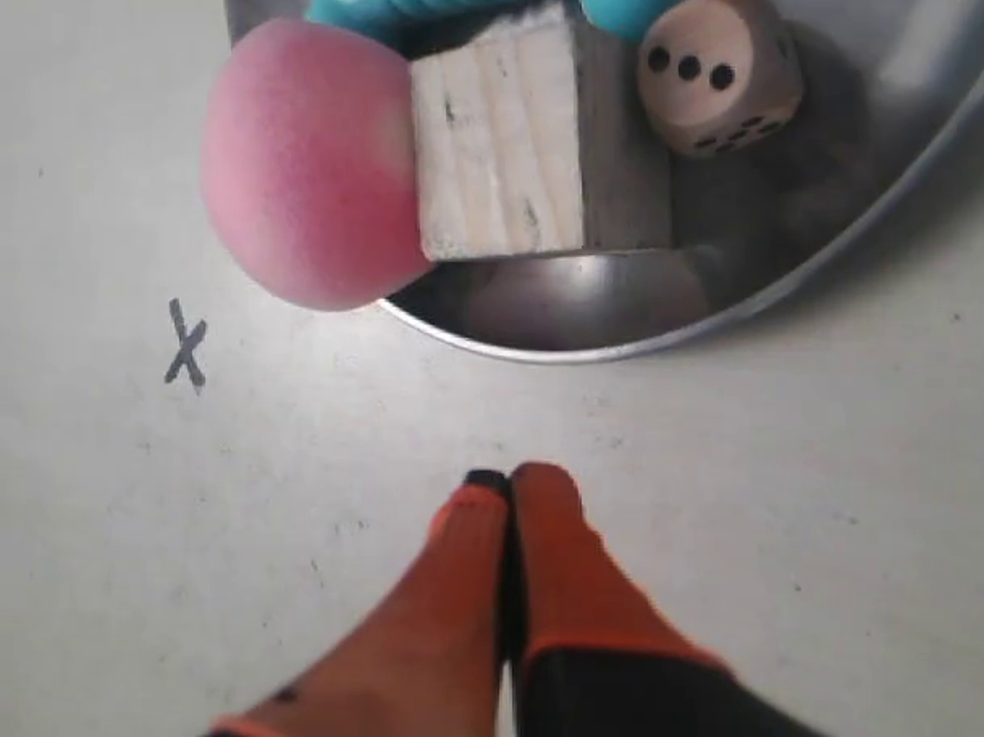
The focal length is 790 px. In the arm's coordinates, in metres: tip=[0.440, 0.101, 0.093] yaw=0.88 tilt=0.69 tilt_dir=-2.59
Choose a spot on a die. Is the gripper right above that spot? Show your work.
Die: at (719, 78)
Where the gripper would land: (768, 392)
Gap right in the image ~ -0.006 m
Gap up in the image ~ 0.076 m
Image right, in the arm's axes = (cos(yaw), sin(yaw)) = (cos(0.88), sin(0.88)) = (0.637, 0.771)
Image up, in the arm's axes = (-sin(yaw), cos(yaw)) = (-0.771, 0.637)
Move = gap right * image right + gap up * image up = -0.006 * (0.637, 0.771) + 0.076 * (-0.771, 0.637) = (-0.062, 0.044) m
New position = tip + move = (0.440, 0.101) + (-0.062, 0.044) = (0.378, 0.145) m
Length of the move = sqrt((-0.062)**2 + 0.044**2) = 0.076 m
Lined up (within 0.02 m)? 0.076 >= 0.02, so no
